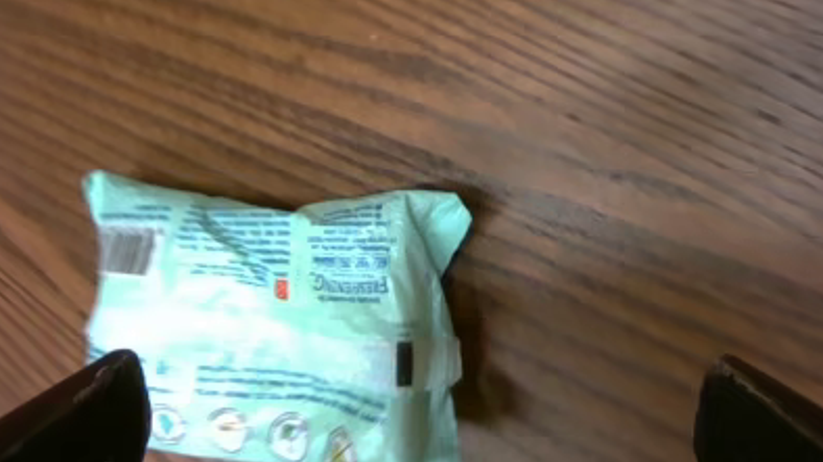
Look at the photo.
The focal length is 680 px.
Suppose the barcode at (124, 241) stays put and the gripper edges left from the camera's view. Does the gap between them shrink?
yes

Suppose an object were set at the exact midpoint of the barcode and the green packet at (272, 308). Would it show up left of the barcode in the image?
no

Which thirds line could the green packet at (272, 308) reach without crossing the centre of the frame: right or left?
left

